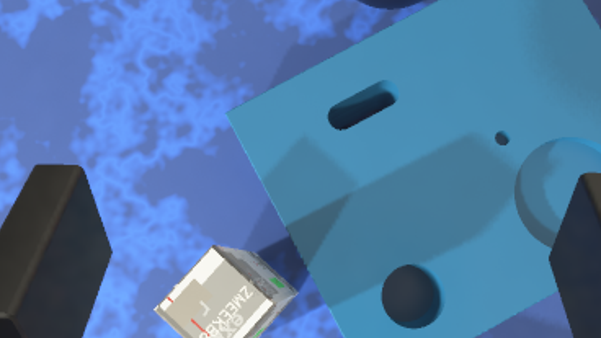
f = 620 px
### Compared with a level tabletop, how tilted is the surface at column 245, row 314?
0°.

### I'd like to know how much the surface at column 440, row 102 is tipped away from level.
0°.

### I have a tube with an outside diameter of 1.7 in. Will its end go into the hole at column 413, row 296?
No.

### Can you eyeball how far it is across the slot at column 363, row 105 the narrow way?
0.5 in.

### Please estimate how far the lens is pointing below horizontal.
80°.

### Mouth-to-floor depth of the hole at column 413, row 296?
1.3 in.

